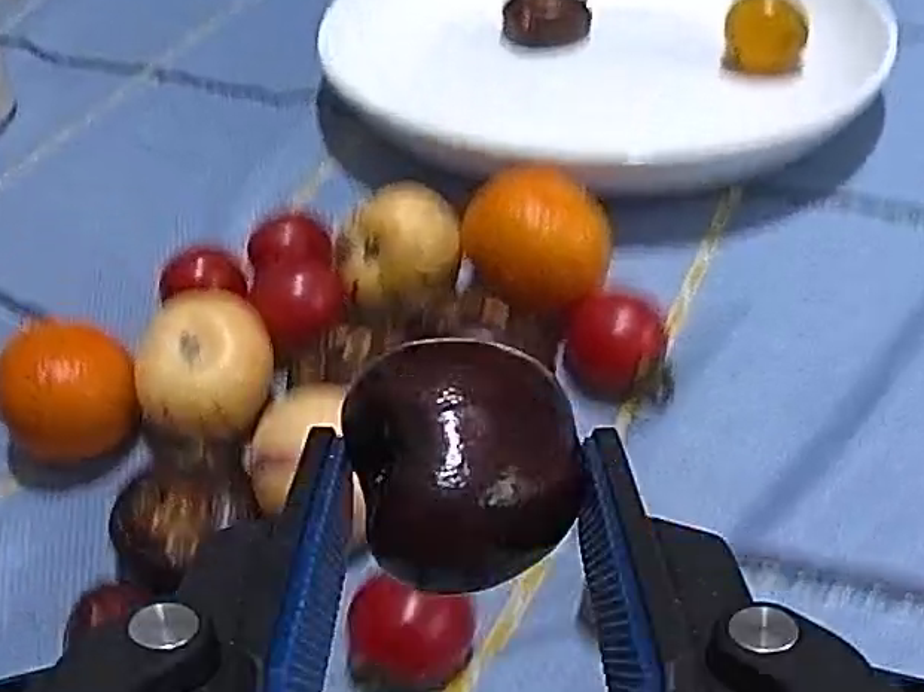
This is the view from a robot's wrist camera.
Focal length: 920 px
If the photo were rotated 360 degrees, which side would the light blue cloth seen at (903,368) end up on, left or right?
right
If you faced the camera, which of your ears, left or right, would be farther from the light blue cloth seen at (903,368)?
right
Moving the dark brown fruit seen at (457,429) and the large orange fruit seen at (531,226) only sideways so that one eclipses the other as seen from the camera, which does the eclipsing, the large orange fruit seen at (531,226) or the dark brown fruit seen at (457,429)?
the dark brown fruit
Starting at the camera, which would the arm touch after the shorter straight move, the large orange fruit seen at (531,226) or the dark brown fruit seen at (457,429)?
the dark brown fruit
